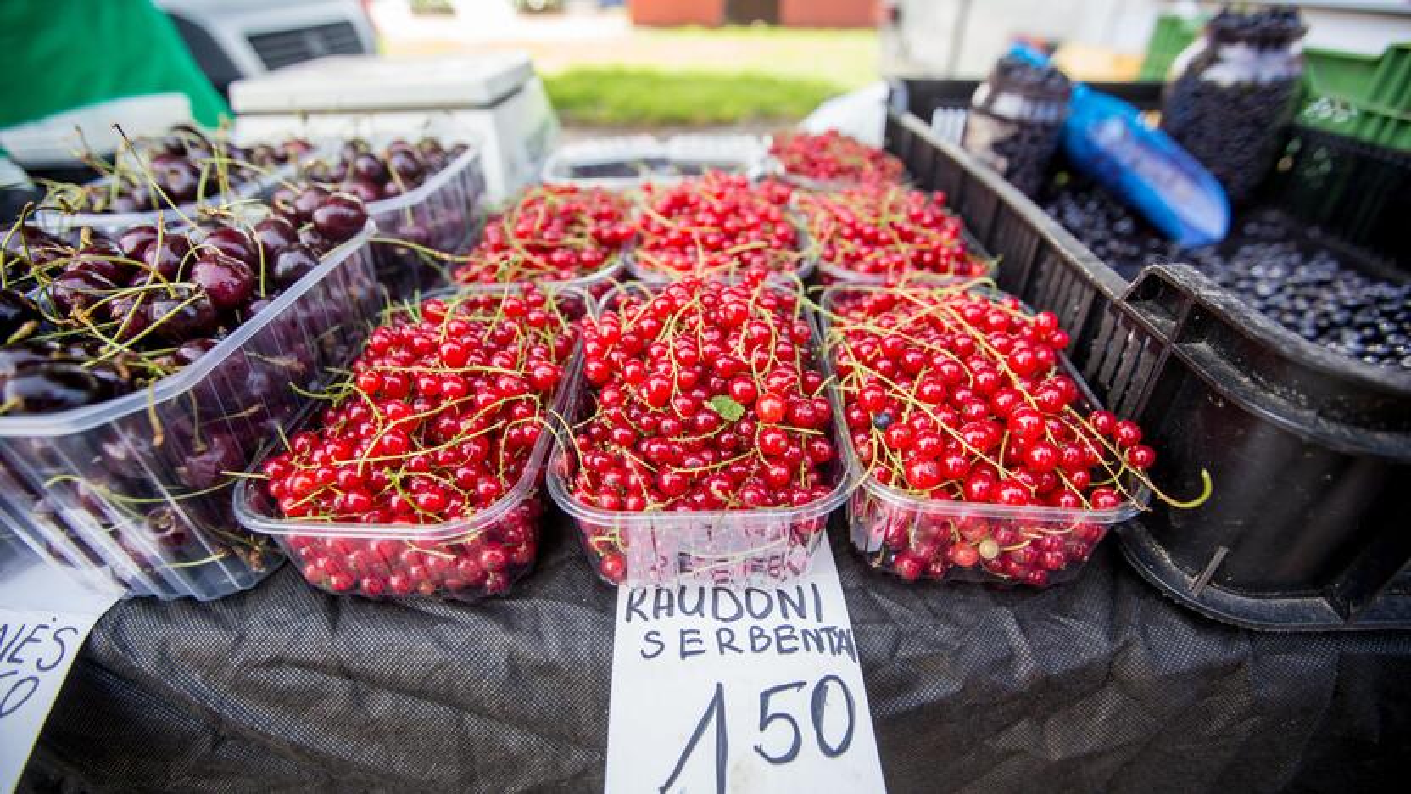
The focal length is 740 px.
Checking the point at (83, 453) against the white digital scale, the farther from the camera turns out to be the white digital scale.
Between the point at (139, 68) and the point at (445, 414), the one more in the foreground is the point at (445, 414).
Seen from the camera, the point at (184, 604) lies at a depth of 15.7 inches.
